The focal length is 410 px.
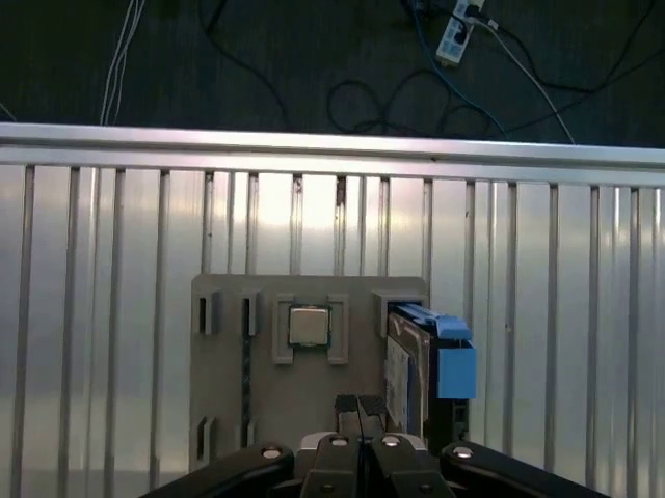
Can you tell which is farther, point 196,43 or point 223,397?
point 196,43

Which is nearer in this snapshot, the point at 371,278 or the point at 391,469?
the point at 391,469

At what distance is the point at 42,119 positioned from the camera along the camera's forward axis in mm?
1206

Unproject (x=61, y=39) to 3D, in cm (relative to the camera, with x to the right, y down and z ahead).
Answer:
(-80.4, -64.4, 121.6)

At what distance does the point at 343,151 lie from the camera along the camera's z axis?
0.378m

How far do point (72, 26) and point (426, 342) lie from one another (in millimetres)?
1486

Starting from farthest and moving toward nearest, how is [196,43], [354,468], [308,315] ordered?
[196,43]
[308,315]
[354,468]

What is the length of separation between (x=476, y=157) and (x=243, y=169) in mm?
215

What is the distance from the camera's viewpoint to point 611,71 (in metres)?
1.265

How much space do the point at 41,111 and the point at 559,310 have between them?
143.4cm

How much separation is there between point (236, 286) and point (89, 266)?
13.4 cm

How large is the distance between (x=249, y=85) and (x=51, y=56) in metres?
0.599

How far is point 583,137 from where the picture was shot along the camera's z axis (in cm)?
125.6

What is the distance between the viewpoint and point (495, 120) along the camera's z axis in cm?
124.5

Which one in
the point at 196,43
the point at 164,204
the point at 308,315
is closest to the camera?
the point at 308,315

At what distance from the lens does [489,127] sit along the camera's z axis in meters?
1.244

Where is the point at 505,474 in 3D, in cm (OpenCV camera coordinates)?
(4.4, 5.5, 10.2)

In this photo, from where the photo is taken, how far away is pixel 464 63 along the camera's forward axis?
48.99 inches

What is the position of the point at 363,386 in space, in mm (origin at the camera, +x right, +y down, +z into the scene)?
(28, 116, 363)

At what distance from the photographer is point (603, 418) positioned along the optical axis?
0.378 meters

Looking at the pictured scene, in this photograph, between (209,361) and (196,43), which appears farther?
(196,43)

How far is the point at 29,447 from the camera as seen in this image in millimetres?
359

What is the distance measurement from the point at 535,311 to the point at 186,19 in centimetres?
129.4
